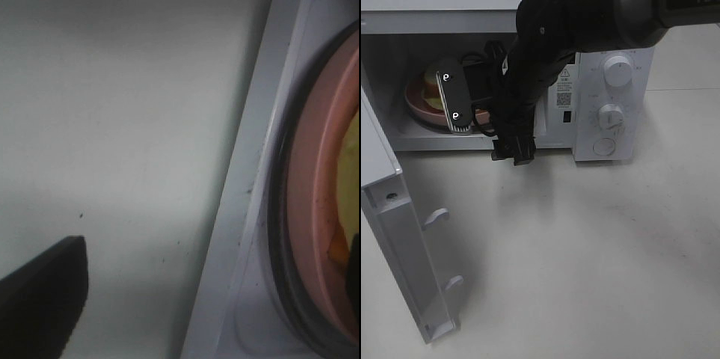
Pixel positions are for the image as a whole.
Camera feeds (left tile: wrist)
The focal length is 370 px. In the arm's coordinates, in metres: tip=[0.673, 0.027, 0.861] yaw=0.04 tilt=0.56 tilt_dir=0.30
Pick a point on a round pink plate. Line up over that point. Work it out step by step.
Round pink plate: pixel (307, 187)
Going straight down, the gripper lands at: (114, 183)
Error right in the picture ≈ 0.071 m
Error up in the picture ≈ 0.006 m
Picture right, in the arm's axes = (cos(yaw), sin(yaw)) = (cos(0.04), sin(0.04)) = (0.999, 0.040)
Picture up, in the arm's axes = (-sin(yaw), cos(yaw)) = (-0.040, 0.999)
Move = error right × picture right + error up × picture up = 0.071 × (0.999, 0.040) + 0.006 × (-0.040, 0.999) = (0.071, 0.009) m
Goal = tip + move = (0.673, 0.027) + (0.071, 0.009) = (0.744, 0.036) m
Distance to move = √(0.071² + 0.009²) = 0.072 m
Lined up to begin with (within 0.02 m)? 0.072 ≥ 0.02, so no
